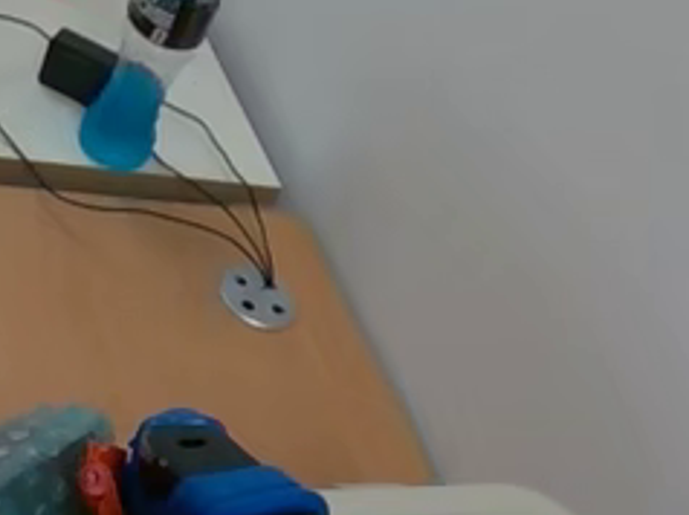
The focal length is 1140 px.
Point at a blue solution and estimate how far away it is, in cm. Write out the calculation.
Location: (120, 120)
Edges: (108, 165), (141, 66)
Size in the image = √((141 − 108)² + (165 − 66)²) = 104 px
Actual size ≈ 9.0 cm
Depth = focal length × actual size ÷ size in the image = 1140 × 9.0 ÷ 104 = 98.7 cm
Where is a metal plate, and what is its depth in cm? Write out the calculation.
Location: (267, 308)
Edges: (225, 280), (292, 320)
Size in the image = √((292 − 225)² + (320 − 280)²) = 78 px
Actual size ≈ 6.8 cm
Depth = focal length × actual size ÷ size in the image = 1140 × 6.8 ÷ 78 = 99.4 cm
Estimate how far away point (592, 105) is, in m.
0.795
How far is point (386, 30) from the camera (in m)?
0.976
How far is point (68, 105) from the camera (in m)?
1.025
